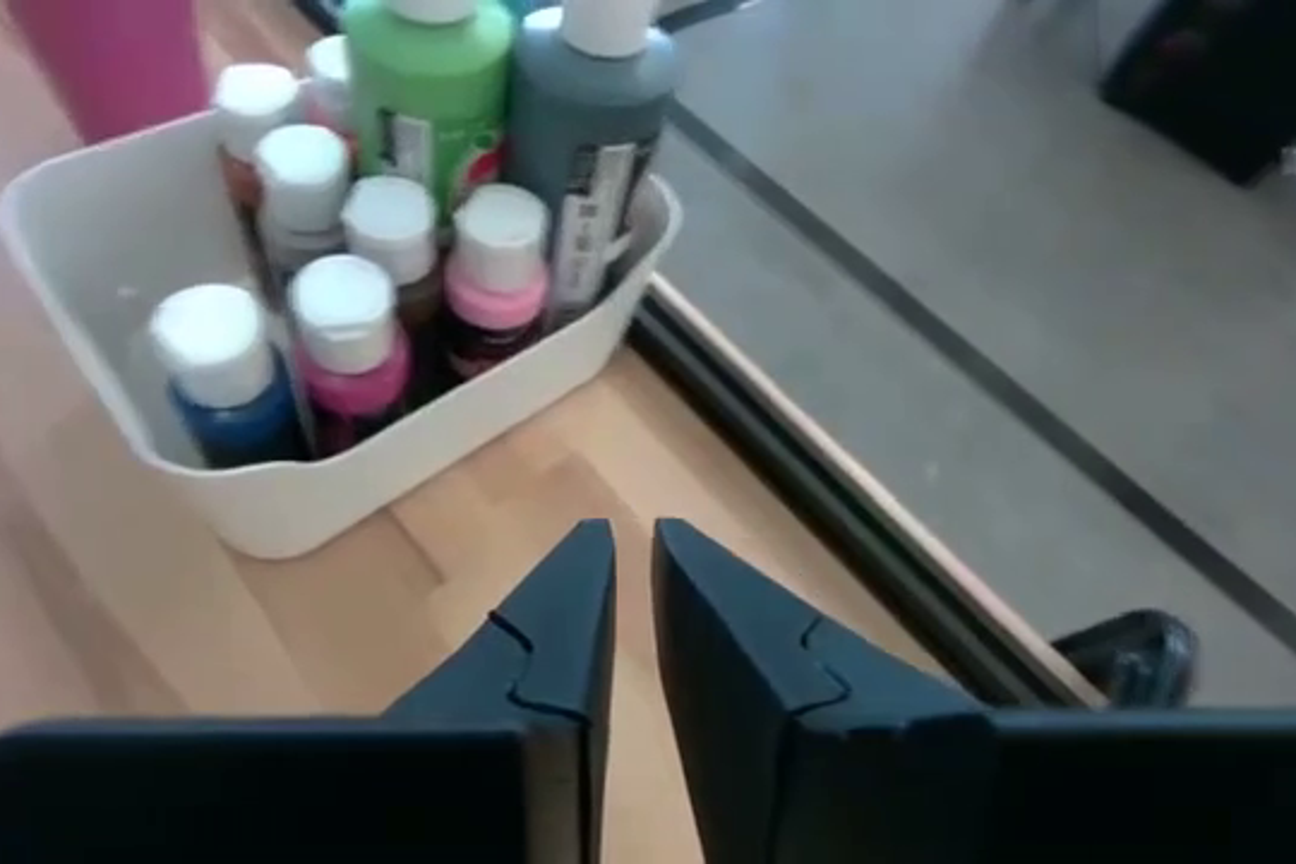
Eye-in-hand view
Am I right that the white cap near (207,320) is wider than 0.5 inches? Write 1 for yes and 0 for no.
1
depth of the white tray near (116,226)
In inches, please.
Approximately 11.0 inches.
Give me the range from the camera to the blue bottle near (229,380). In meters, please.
Approximately 0.201 meters.
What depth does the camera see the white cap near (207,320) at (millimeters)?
Approximately 202 millimeters.
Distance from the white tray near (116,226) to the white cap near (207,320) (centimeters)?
Approximately 11.3 centimeters.
